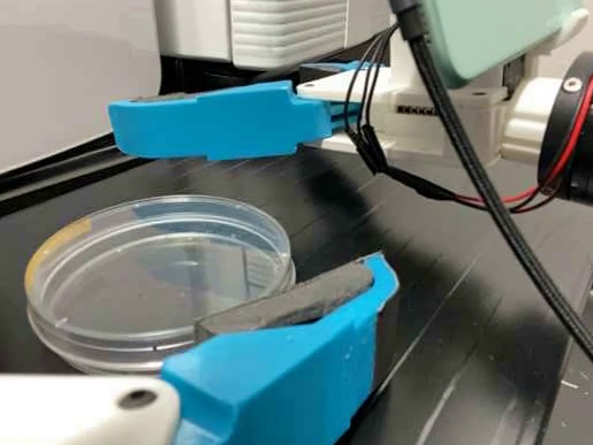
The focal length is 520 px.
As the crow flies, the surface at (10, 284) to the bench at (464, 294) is 16.8 cm.
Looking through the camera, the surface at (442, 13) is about 11.9 cm away.
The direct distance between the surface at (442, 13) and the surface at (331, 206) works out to 14.3 cm.
